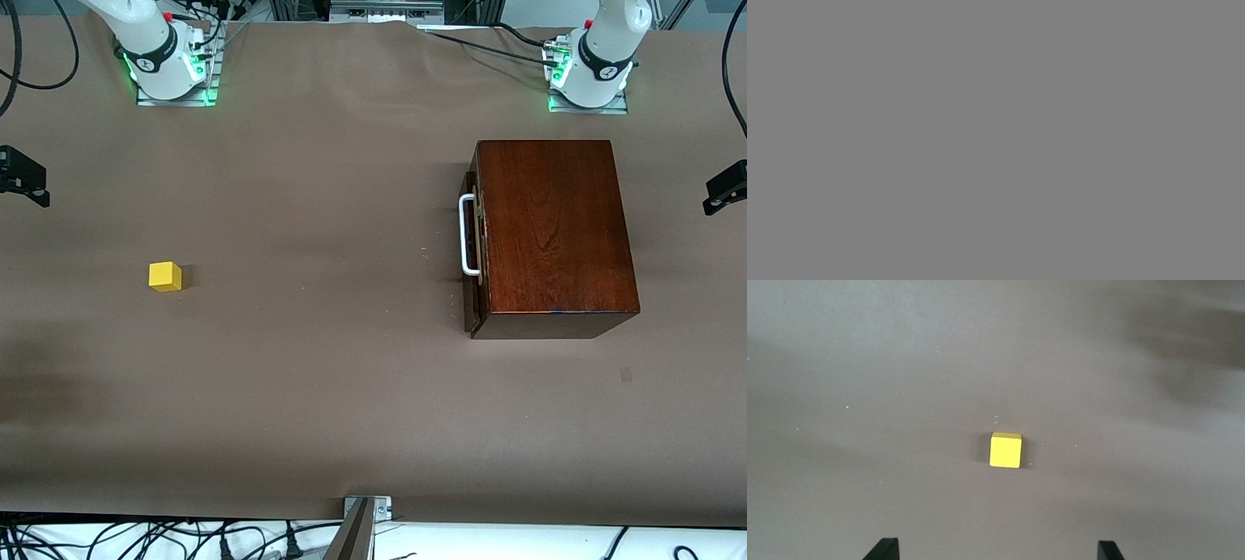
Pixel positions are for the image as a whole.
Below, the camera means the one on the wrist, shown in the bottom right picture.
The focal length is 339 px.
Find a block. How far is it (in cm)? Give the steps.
Location: (1006, 450)
Edge pixels: (1005, 468), (1006, 433)
Size in the image = sqrt((1006 - 1005)^2 + (468 - 433)^2) = 35 px
Physical size: about 5.8 cm
Distance from the camera = focal length * physical size / size in the image = 339 * 5.8 / 35 = 56.2 cm
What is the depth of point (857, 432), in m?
0.61
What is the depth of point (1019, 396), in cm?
59.8
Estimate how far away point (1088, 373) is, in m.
0.59
